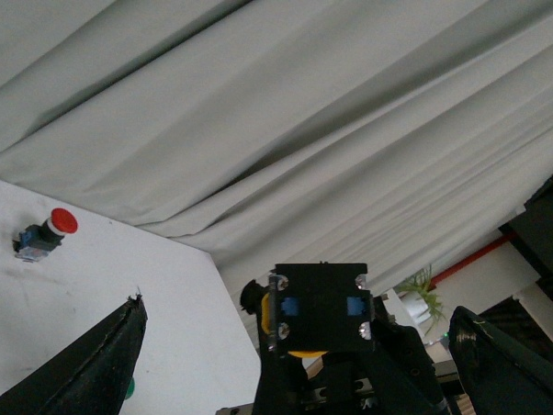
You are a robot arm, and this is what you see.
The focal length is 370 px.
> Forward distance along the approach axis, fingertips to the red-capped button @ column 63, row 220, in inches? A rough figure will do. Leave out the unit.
13
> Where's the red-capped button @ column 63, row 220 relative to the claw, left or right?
left
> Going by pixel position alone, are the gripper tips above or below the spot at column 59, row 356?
above
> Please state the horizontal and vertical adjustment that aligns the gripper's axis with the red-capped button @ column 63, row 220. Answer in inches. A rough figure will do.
left by 10, then down by 6
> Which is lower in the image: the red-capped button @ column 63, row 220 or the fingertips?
the fingertips
